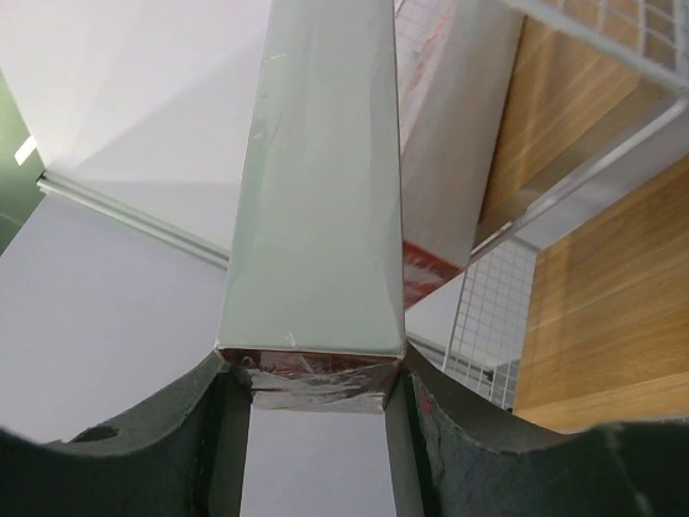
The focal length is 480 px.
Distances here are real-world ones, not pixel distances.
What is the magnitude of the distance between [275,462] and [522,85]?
78.1cm

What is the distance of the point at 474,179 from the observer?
203 millimetres

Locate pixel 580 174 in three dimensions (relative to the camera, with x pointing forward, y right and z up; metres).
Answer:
(0.166, 0.080, 0.028)

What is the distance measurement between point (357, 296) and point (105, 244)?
0.90 meters

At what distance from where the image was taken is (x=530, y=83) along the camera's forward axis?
8.20 inches

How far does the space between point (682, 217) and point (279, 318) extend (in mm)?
330

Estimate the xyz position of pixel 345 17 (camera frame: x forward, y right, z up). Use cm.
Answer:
(14.5, 0.0, 7.2)

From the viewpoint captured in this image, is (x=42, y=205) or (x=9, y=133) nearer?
(x=42, y=205)

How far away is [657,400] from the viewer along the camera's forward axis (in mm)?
281

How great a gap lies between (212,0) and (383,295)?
1.472 feet

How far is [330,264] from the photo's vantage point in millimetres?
106

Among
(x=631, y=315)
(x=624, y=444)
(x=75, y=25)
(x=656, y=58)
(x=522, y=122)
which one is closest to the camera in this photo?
(x=624, y=444)

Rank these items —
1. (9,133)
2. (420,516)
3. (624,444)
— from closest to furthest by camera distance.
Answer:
(624,444)
(420,516)
(9,133)

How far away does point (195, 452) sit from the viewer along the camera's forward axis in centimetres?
7.0

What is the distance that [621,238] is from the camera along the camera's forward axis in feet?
1.24

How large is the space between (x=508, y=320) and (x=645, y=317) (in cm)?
46.6

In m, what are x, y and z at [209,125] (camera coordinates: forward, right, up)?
(0.612, -0.173, 0.170)

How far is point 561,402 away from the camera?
14.07 inches

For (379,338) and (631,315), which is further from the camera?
(631,315)

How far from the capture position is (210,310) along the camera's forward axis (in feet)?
2.93

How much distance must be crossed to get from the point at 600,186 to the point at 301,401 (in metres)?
0.45

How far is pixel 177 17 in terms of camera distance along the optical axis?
0.48 metres

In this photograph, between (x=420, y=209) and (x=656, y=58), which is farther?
(x=420, y=209)
